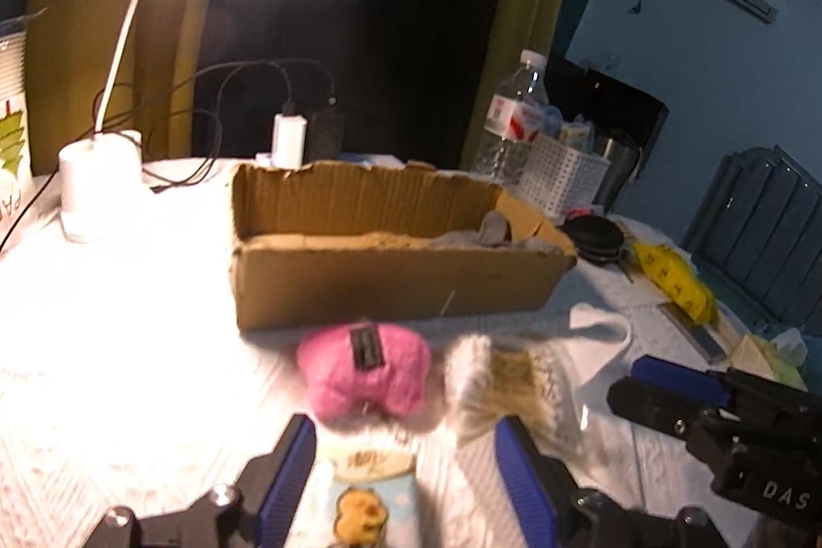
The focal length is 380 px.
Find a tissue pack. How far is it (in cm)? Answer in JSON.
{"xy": [368, 523], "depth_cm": 13.5}
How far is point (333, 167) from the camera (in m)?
0.288
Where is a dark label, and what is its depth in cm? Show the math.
Position in the image: (366, 346)
Edges: (364, 326), (370, 370)
Size in pixels = √((370 − 364)² + (370 − 326)²) = 44 px
Real size ≈ 2.4 cm
Depth = focal length × real size / size in pixels = 380 × 2.4 / 44 = 20.7 cm
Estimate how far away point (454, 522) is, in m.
0.168
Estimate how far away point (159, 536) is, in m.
0.063
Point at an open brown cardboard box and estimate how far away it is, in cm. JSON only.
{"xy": [399, 251], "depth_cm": 21.3}
